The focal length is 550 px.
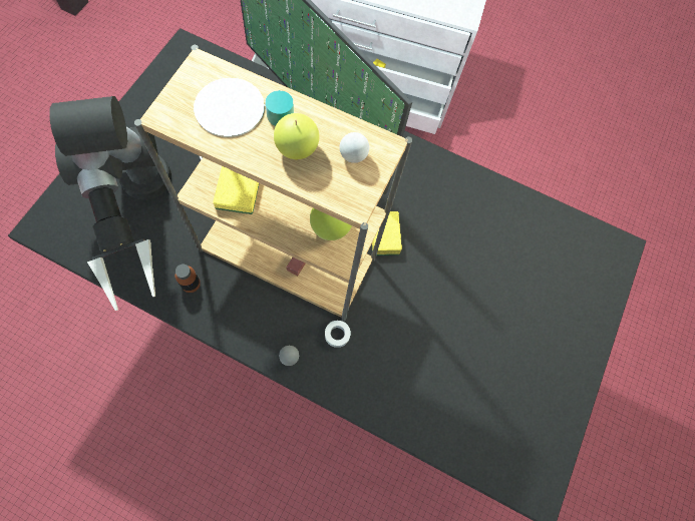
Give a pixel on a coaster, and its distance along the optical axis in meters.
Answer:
(229,107), 0.812 meters

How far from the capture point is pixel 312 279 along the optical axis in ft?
4.073

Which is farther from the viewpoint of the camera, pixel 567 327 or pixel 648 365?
pixel 648 365

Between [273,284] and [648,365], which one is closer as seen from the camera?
[273,284]

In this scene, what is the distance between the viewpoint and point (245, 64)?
4.798ft

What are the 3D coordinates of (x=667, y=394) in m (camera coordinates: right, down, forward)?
(1.242, 0.519, 2.166)

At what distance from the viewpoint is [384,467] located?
6.572 feet

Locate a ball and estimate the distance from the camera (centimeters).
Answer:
(289,356), 115.2 centimeters

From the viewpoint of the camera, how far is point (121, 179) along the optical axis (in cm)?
127.9

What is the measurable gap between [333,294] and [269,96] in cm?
54.8

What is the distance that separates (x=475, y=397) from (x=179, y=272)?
686 millimetres

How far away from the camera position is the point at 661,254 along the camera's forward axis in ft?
7.807

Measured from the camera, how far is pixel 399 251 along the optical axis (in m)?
1.276

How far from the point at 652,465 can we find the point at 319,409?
124.9 cm

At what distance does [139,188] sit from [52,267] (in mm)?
1163

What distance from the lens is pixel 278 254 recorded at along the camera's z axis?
1257 millimetres

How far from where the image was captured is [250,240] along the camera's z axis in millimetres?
1264

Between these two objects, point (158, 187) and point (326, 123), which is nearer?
point (326, 123)

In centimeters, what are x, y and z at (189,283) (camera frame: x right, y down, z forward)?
(-34.0, 4.8, 117.5)
